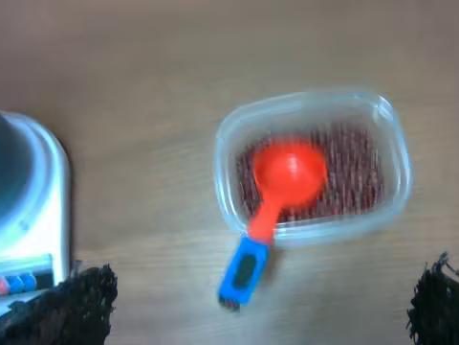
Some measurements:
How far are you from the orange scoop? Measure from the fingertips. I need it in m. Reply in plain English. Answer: The straight-line distance between the gripper tips and the orange scoop is 0.21 m.
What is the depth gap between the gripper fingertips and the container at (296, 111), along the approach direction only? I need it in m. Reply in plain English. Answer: The forward offset of the container at (296, 111) from the gripper's fingertips along the tool axis is 0.20 m.
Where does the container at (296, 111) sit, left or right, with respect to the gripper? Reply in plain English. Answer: To reach the container at (296, 111), the hand has to go right.
